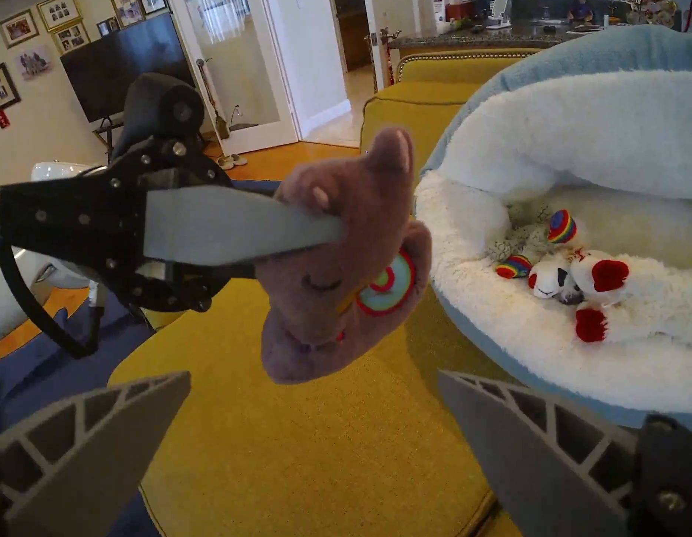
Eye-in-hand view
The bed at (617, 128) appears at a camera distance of 306 millimeters.
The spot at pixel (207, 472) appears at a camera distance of 407 millimeters.
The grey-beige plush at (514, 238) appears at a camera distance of 423 millimeters.
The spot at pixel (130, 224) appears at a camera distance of 136 millimeters.
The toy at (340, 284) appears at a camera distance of 100 millimeters.
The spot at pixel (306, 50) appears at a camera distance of 3275 millimeters.
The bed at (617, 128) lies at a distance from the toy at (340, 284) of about 350 millimeters.
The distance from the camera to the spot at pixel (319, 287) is 99 millimeters.
